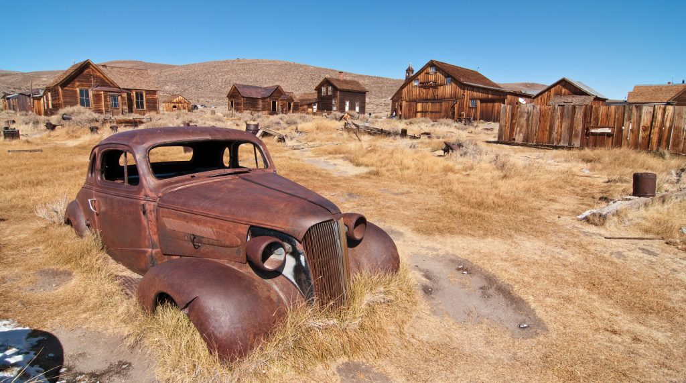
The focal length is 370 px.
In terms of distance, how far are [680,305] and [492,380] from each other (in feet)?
9.07

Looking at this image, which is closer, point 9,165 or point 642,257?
point 642,257

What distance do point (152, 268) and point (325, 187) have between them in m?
6.78

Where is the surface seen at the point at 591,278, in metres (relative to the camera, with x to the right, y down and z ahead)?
(3.17, 1.10, 4.69)

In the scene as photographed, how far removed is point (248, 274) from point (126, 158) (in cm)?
198

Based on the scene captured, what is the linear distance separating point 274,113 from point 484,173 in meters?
39.7

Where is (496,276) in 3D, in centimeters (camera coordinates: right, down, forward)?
(198, 109, 476)

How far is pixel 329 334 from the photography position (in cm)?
301

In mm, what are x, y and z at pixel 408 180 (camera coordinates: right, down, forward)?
(1932, -314, 10789)

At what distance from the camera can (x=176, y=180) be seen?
3637 mm

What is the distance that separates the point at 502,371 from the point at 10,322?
4226mm

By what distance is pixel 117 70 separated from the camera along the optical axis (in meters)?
34.7

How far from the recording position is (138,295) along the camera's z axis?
3082 mm

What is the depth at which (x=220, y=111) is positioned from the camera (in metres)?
50.3

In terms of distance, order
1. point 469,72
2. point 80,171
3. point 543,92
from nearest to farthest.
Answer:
point 80,171
point 543,92
point 469,72

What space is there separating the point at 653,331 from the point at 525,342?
1.31 meters

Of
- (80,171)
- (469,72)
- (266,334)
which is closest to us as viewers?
(266,334)

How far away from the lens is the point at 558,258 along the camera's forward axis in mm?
5320

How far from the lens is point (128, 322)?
129 inches

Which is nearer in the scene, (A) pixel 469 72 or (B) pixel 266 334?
(B) pixel 266 334

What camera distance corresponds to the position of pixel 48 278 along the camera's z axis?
416 cm

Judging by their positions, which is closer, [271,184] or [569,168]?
[271,184]

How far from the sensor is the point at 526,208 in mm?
7844
